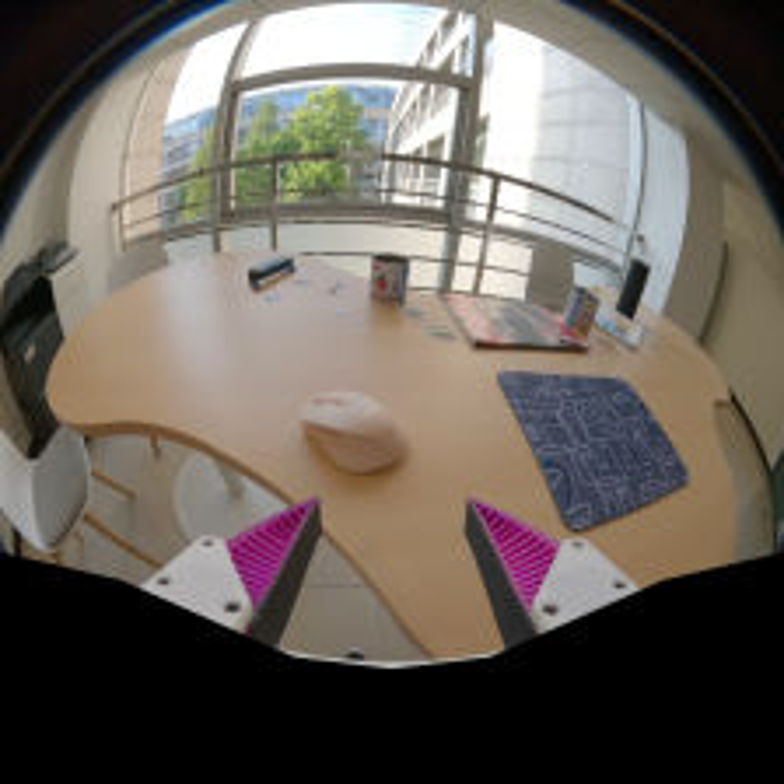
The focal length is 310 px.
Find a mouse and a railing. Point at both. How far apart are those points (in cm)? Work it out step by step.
Mouse: at (355, 432), depth ≈ 26.4 cm
Railing: at (470, 201), depth ≈ 156.8 cm
Gap across the image ≈ 130.0 cm
Depth gap = 156.8 - 26.4 = 130.4 cm
Total distance = √(gap across the image² + depth gap²) = √(130.0² + 130.4²) = 184.1 cm
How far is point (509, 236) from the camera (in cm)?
174.3
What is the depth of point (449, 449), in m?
0.31
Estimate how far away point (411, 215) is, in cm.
167.3
